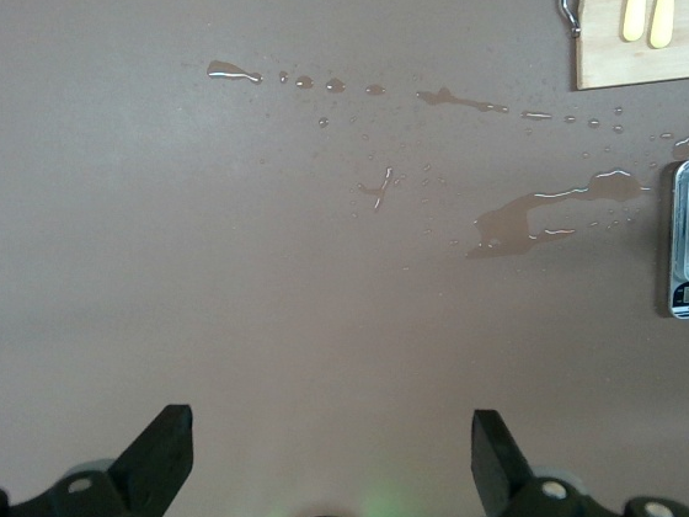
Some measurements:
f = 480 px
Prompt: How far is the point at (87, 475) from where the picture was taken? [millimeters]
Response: Around 109 mm.

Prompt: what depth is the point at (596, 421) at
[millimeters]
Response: Around 658 mm.

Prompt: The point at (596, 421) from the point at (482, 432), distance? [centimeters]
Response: Around 63.9 cm.

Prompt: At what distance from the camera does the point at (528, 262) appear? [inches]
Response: Around 23.8 in.

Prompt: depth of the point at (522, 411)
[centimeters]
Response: Around 65.8 cm.

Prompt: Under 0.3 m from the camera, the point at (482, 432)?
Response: Yes.

